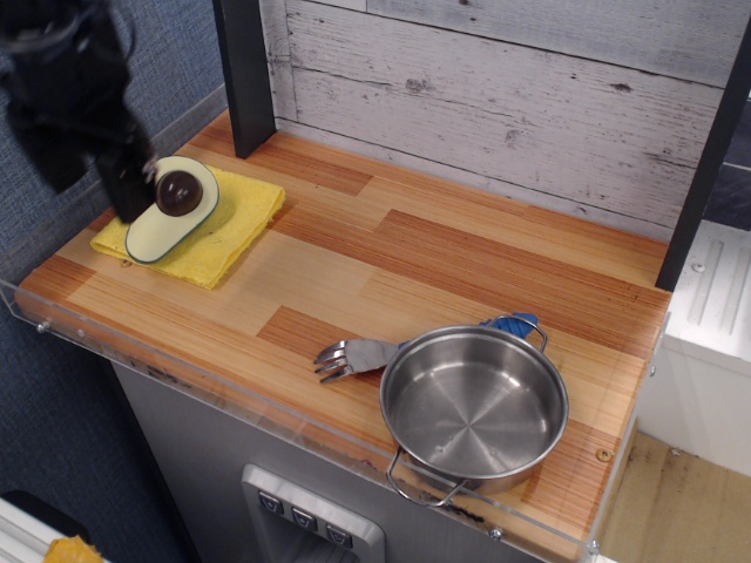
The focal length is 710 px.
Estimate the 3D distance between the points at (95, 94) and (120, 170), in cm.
4.0
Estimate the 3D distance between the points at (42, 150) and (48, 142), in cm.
0.6
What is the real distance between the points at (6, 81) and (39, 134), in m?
0.031
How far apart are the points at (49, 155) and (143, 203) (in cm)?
6.0
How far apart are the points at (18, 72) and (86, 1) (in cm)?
4.7
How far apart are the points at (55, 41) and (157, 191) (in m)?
0.101
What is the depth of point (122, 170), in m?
0.364
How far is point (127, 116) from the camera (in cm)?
35.8
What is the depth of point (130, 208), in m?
0.385
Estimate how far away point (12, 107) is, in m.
0.392
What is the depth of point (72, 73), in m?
0.344
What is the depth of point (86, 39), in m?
0.343
